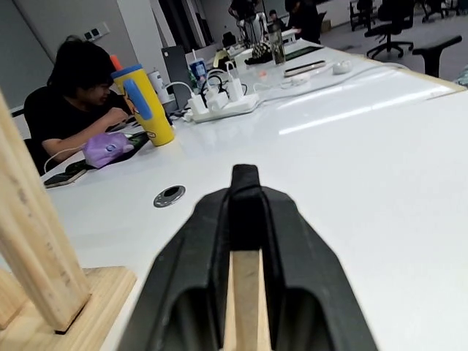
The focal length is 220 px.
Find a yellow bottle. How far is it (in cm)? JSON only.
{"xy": [132, 80], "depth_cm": 54.4}
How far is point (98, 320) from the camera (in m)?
0.193
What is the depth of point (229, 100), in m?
0.694
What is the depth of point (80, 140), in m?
0.921
